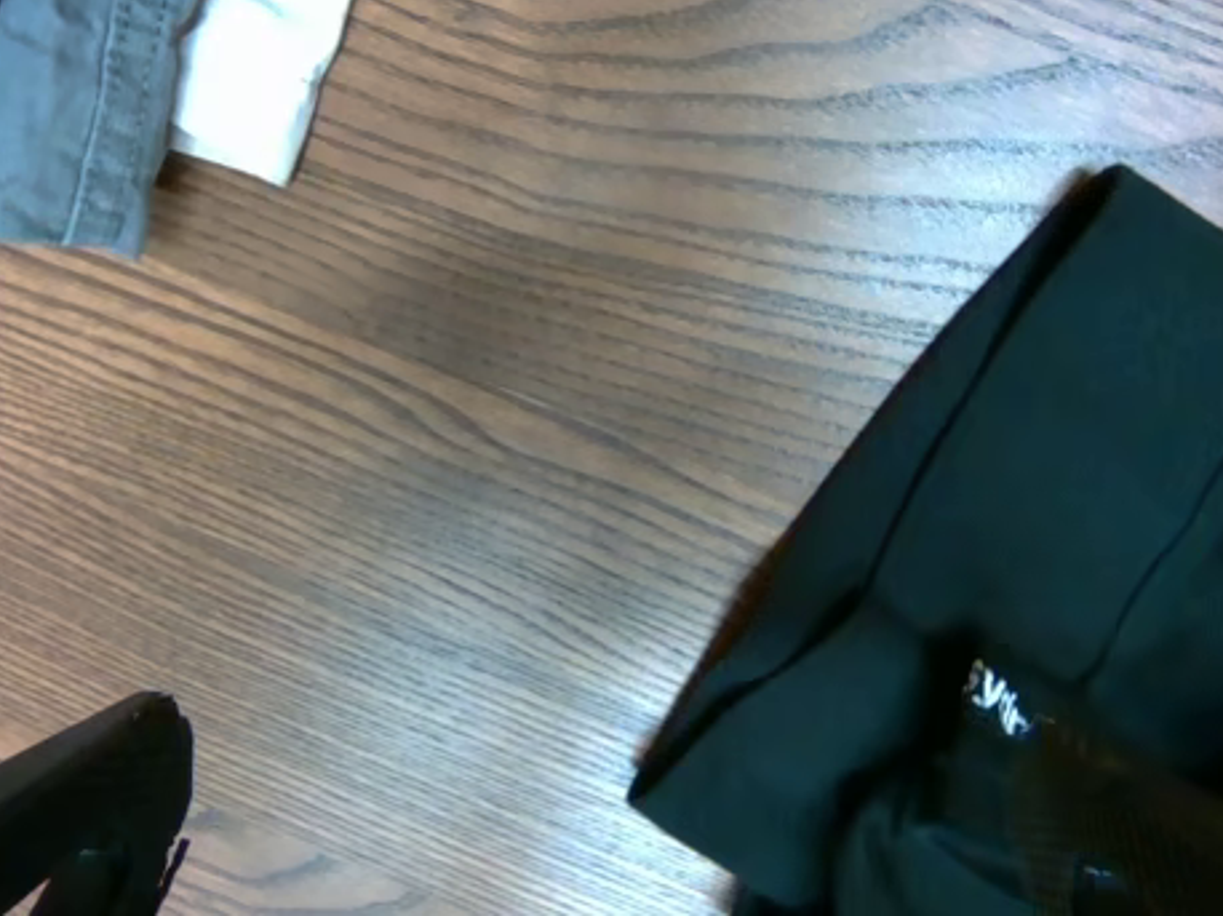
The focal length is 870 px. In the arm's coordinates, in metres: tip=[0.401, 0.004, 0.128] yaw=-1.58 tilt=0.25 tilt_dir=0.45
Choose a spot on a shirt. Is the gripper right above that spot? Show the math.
Shirt: pixel (1138, 570)
Where the gripper would land: (664, 451)
Gap right in the picture ≈ 0.117 m
Gap up in the picture ≈ -0.023 m
Picture right, in the arm's axes = (cos(yaw), sin(yaw)) = (cos(-1.58), sin(-1.58)) = (-0.009, -1.000)
Picture up, in the arm's axes = (-sin(yaw), cos(yaw)) = (1.000, -0.009)
Move = gap right × picture right + gap up × picture up = 0.117 × (-0.009, -1.000) + (-0.023) × (1.000, -0.009) = (-0.024, -0.117) m
Target = tip + move = (0.401, 0.004) + (-0.024, -0.117) = (0.377, -0.113) m
Length of the move = √((-0.024)² + (-0.117)²) = 0.119 m
Lined up (within 0.02 m)? 0.119 ≥ 0.02, so no
